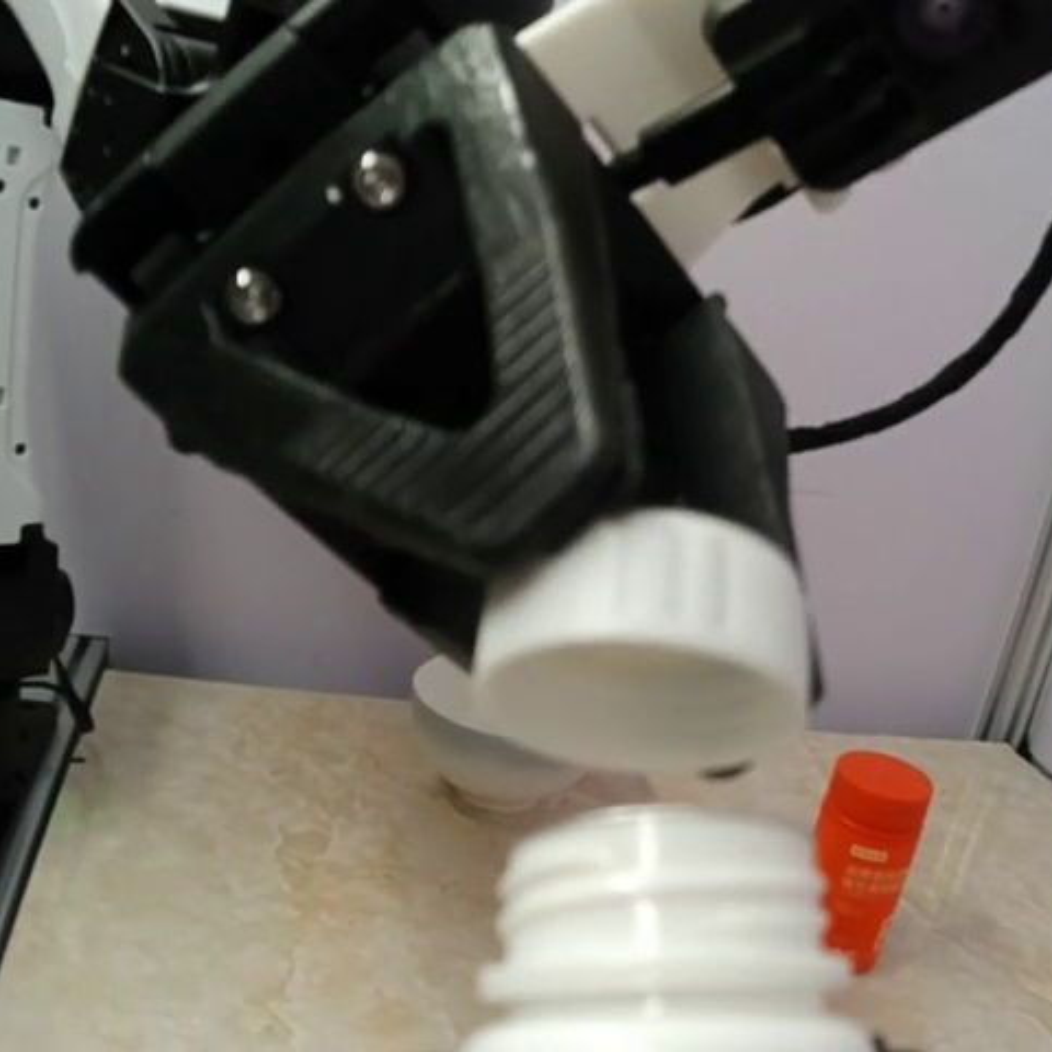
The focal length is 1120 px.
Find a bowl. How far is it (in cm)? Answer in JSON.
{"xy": [492, 772], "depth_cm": 60.6}
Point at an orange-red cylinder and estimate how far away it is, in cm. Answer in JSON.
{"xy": [875, 809], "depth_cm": 53.0}
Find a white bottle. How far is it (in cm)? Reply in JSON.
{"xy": [660, 930], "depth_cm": 7.5}
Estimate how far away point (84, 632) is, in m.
0.72
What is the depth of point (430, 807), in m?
0.63
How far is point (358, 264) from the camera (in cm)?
13.3
